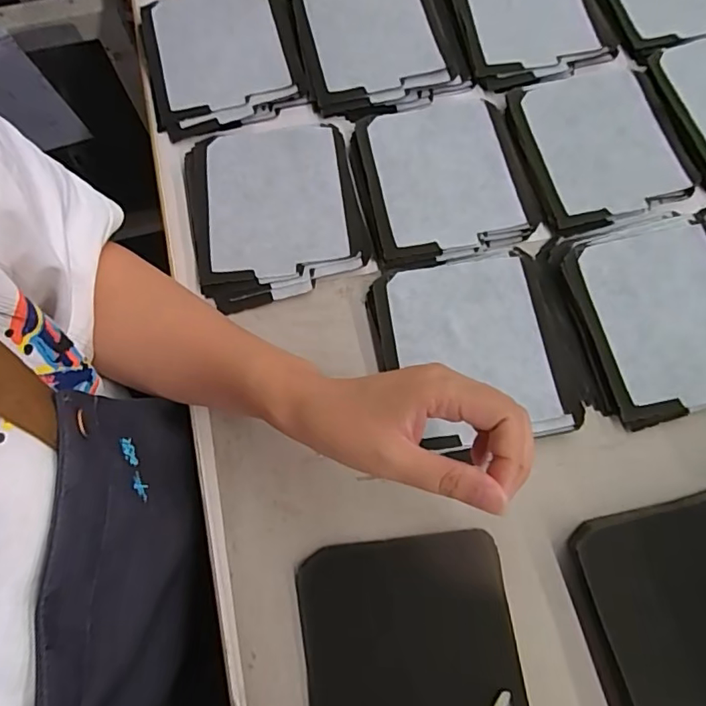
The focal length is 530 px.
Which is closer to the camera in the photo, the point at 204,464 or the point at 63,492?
the point at 63,492

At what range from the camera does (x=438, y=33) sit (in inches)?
18.29

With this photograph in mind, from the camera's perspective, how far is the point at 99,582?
0.266 meters

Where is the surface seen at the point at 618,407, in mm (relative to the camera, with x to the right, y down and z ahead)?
(190, 38, 388)

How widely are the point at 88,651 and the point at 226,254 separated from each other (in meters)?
0.267

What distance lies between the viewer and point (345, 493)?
14.70 inches

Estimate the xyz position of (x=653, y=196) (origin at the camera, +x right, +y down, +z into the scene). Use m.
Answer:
(0.245, -0.129, 0.431)

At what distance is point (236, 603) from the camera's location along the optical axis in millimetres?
352

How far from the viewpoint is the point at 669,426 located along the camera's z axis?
15.28 inches

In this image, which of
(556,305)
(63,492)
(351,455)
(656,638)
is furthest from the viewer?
(556,305)

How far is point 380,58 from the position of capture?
18.04 inches

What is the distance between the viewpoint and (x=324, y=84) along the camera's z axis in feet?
1.487

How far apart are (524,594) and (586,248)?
25.6cm

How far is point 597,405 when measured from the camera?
0.391 m

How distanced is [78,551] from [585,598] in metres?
0.303

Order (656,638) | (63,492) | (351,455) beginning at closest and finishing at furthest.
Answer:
(63,492)
(351,455)
(656,638)

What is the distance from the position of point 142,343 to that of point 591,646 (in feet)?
1.127

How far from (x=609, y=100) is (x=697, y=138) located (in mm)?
79

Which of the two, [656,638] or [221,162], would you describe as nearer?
[656,638]

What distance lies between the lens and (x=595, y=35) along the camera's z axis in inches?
18.51

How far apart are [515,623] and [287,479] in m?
0.173

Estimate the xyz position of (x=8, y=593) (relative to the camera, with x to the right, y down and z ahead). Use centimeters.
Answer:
(-14.4, 10.0, 22.5)

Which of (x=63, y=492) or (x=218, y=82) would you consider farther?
(x=218, y=82)
